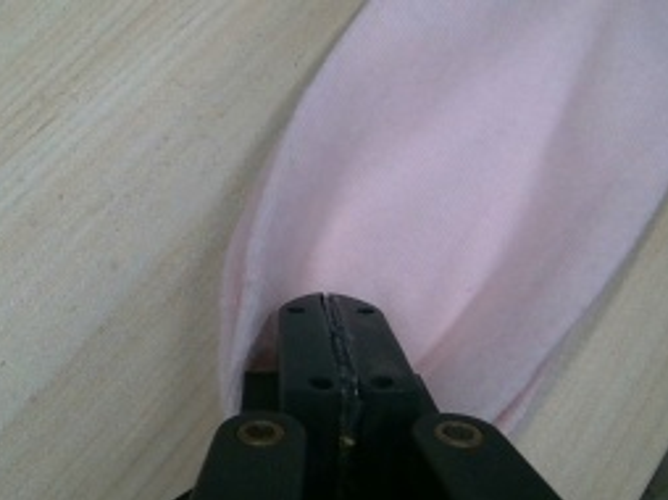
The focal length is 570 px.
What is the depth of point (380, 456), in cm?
7.7
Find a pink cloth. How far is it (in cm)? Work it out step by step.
Pixel: (453, 169)
Opposite edges: (320, 74), (614, 268)
Span in pixels = sqrt((614 - 320)^2 + (268 - 74)^2) = 352 px
Real span ≈ 7.9 cm
Distance = focal length * real span / span in pixels = 570 * 7.9 / 352 = 12.8 cm
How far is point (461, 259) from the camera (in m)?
0.12
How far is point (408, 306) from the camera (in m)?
0.12
